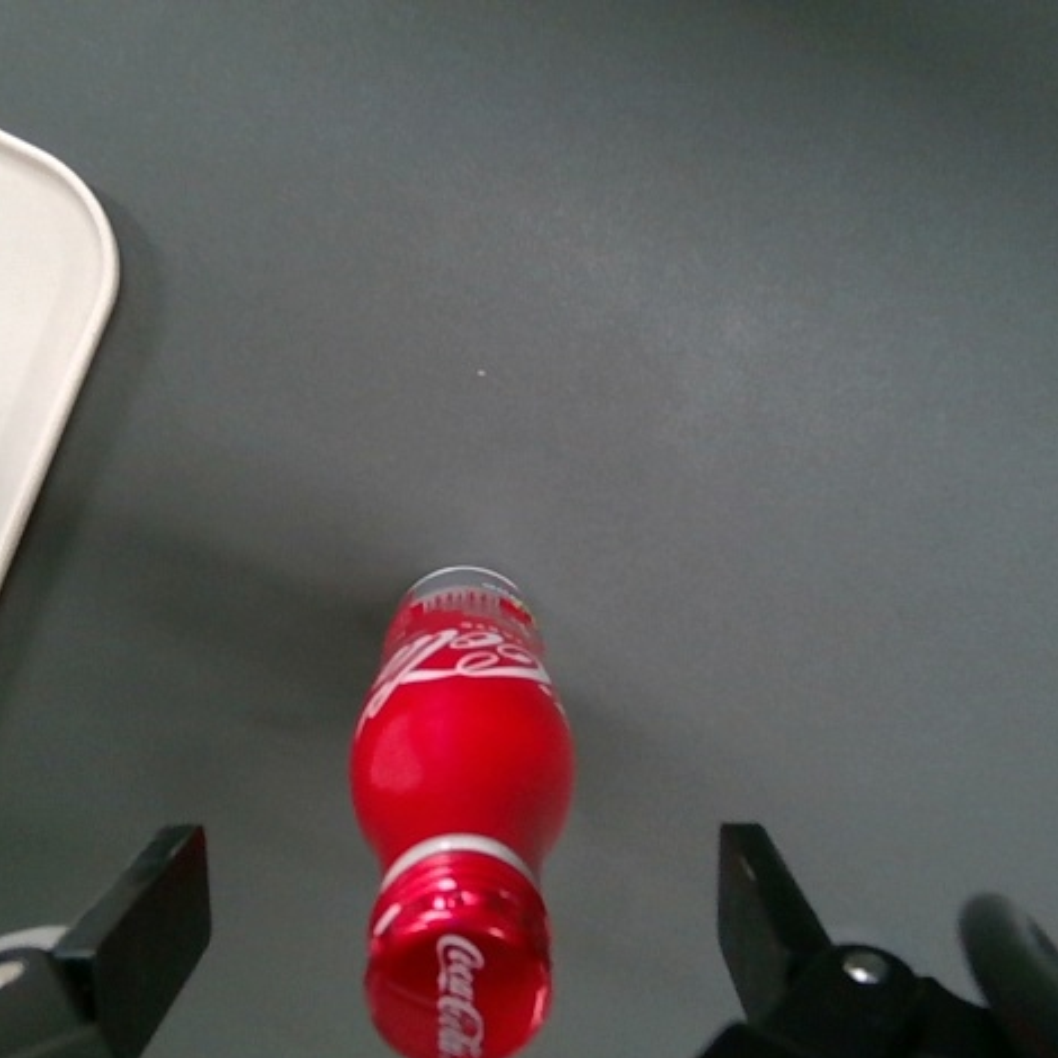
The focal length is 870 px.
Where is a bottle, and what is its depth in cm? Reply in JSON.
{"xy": [460, 743], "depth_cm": 16.5}
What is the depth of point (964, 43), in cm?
28.7
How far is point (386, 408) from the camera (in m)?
0.286
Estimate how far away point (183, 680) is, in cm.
29.3
